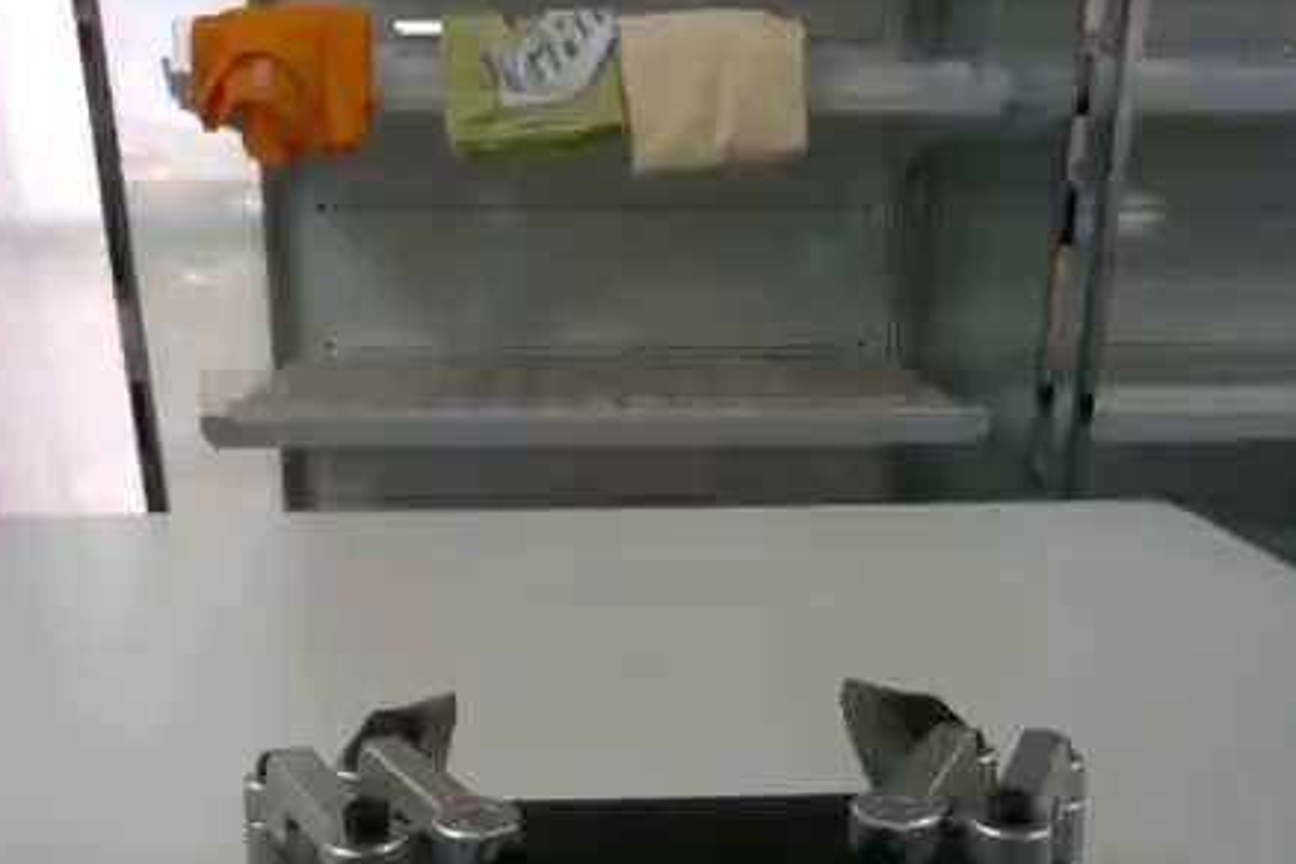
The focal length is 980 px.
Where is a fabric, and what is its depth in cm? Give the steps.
Position in the image: (717, 57)
Edge pixels: (627, 96), (804, 81)
Span in the image = sqrt((804 - 627)^2 + (96 - 81)^2) = 178 px
True span: about 18.6 cm
Distance from the camera = focal length * true span / span in the image = 980 * 18.6 / 178 = 102.4 cm
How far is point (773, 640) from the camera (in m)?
0.42
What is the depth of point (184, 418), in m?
1.64
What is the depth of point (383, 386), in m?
1.23
